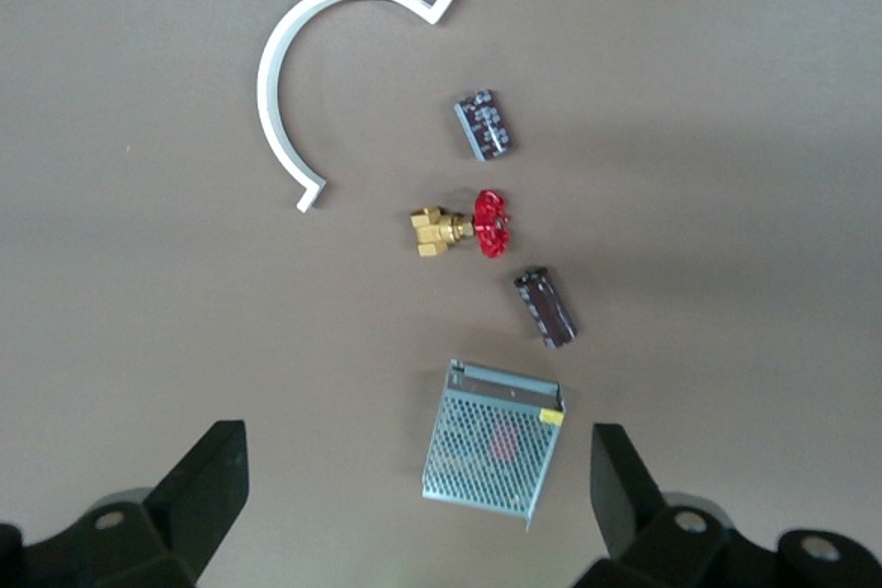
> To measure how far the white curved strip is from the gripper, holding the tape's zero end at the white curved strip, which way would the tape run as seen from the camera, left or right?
right
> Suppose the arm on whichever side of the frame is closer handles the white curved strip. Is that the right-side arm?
no
